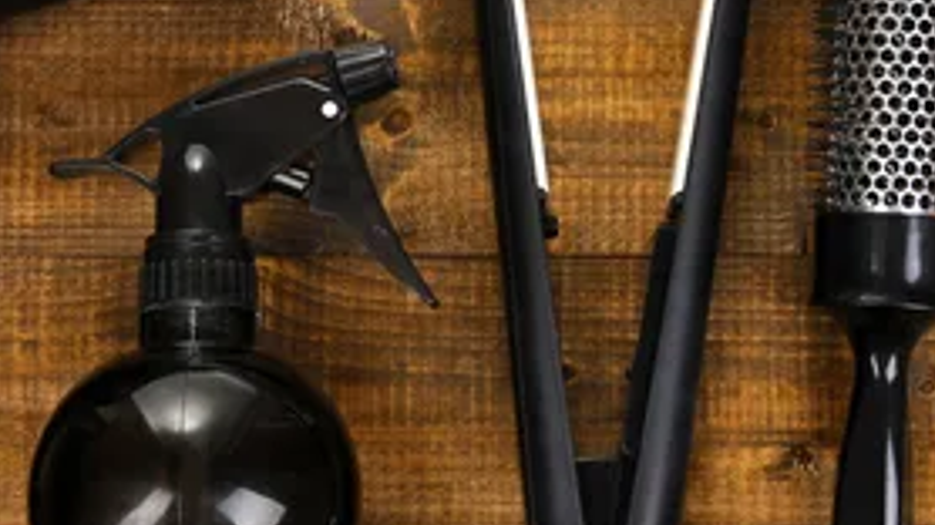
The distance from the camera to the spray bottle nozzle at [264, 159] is 78 centimetres.
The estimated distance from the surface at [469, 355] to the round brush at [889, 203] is 13 centimetres.
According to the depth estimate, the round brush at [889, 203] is 79 centimetres from the camera.
